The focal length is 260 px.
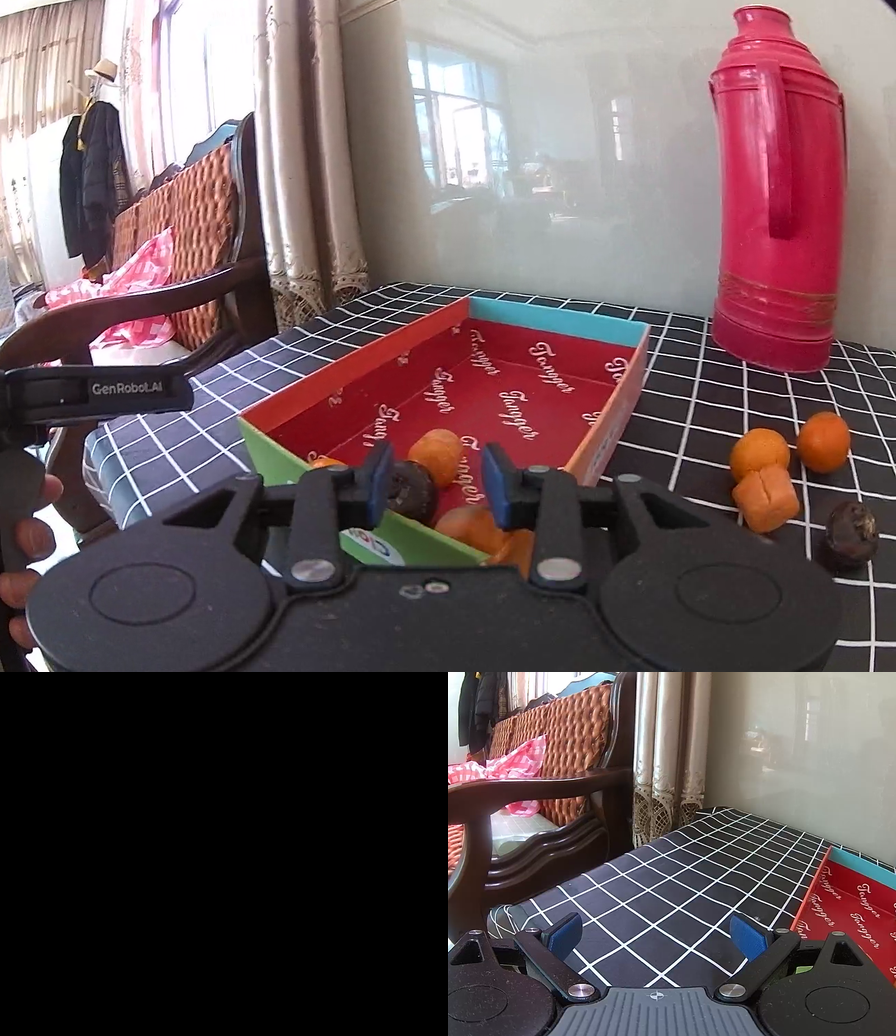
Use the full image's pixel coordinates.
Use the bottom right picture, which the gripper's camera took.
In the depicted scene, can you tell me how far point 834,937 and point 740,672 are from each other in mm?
655

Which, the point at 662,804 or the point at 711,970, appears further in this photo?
the point at 662,804

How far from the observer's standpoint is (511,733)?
3.939 feet

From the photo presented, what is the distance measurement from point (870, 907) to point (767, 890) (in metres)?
0.164

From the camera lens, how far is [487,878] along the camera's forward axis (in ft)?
1.539

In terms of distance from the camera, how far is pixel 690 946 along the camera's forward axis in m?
0.222

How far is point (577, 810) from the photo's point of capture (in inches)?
28.04

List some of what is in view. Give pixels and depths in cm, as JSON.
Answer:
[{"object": "checked cloth", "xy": [692, 871], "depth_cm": 34.0}]

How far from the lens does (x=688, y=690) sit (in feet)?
1.683

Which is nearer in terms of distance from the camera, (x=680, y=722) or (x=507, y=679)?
(x=680, y=722)

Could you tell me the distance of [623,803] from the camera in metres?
0.700

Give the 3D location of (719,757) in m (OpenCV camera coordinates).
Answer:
(0.127, -0.251, 0.632)

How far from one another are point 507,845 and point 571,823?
19.2cm

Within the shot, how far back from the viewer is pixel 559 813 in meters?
0.779

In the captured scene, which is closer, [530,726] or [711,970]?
[711,970]

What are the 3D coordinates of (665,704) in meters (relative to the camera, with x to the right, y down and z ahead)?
(-0.009, -0.331, 0.504)

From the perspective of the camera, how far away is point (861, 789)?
430mm

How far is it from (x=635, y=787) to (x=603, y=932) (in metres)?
0.469
